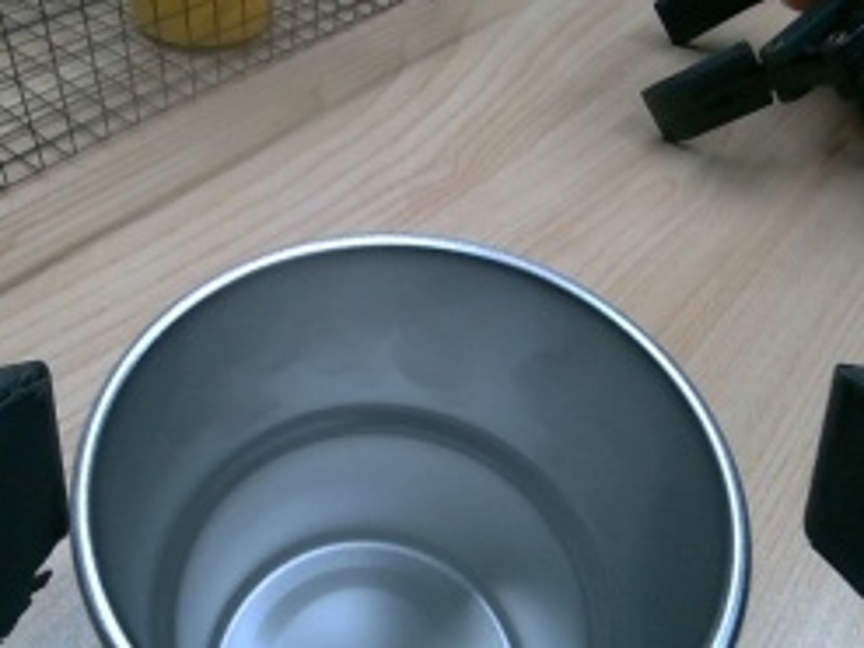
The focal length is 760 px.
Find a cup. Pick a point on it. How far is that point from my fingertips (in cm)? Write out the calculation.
Where the fingertips would meet: pixel (421, 394), depth ≈ 11.4 cm
Cup: pixel (404, 499), depth ≈ 15.9 cm
Ahead = object depth − fingertip depth = 15.9 − 11.4 = 4.5 cm
Right of the fingertips ≈ 0.0 cm
Down from the fingertips ≈ 2.5 cm
Total distance = √(ahead² + right² + down²) = √(4.5² + 0.0² + 2.5²) = 5.1 cm
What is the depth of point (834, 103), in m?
0.32
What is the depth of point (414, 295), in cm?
12.3
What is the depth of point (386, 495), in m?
0.16
